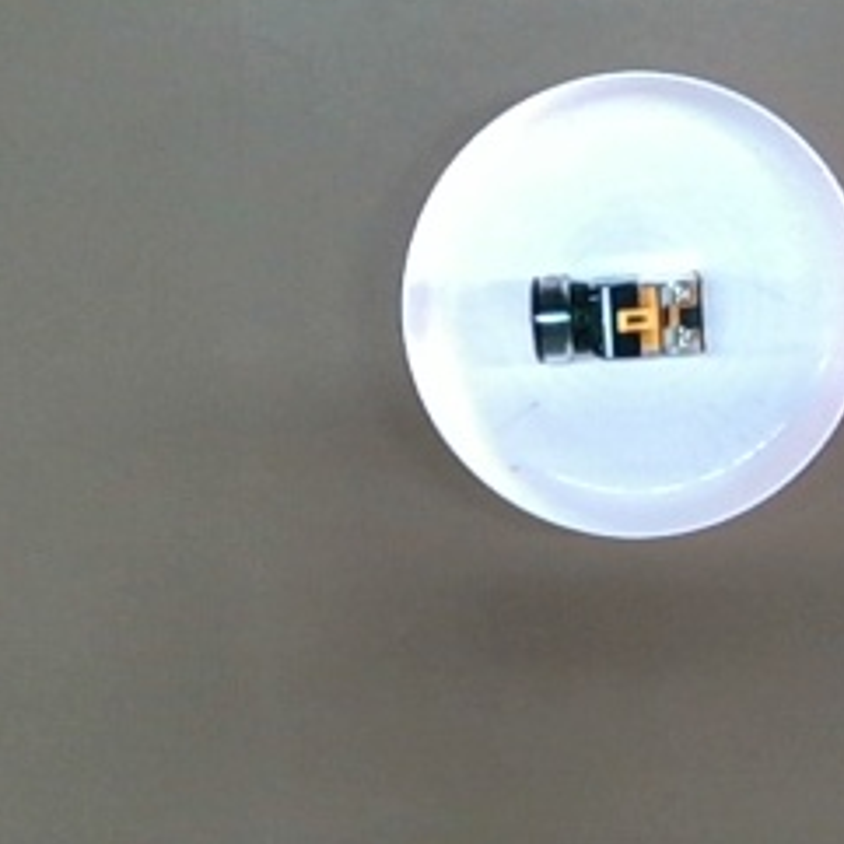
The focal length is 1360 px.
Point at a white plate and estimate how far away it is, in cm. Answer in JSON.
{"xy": [621, 173], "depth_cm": 53.7}
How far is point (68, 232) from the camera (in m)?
0.547
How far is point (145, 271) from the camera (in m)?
0.551
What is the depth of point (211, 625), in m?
0.580
